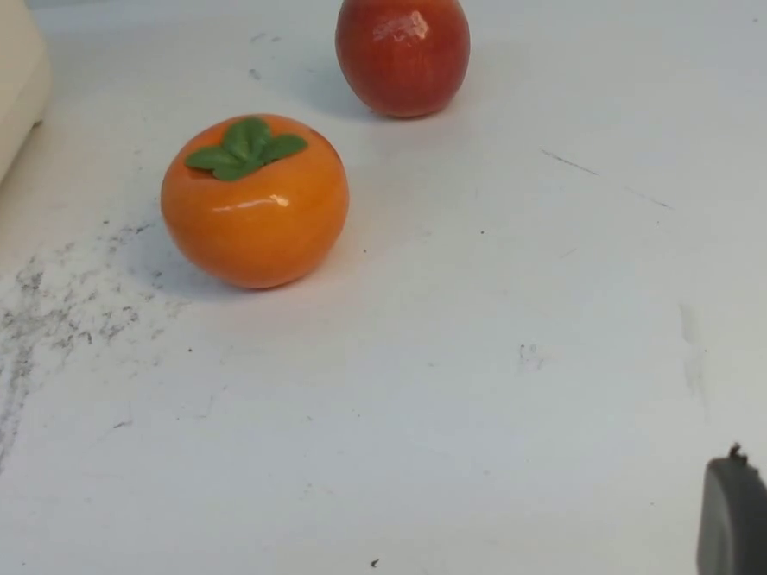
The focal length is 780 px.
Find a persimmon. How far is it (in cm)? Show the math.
Position in the image: (256, 192)
Endpoints: (179, 151), (332, 245)
Apparent size = √((332 − 179)² + (245 − 151)²) = 180 px
Actual size ≈ 8.2 cm
Depth = focal length × actual size ÷ apparent size = 780 × 8.2 ÷ 180 = 35.5 cm
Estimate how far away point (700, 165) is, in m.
0.417
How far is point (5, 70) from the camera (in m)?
0.449
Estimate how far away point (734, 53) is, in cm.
51.2
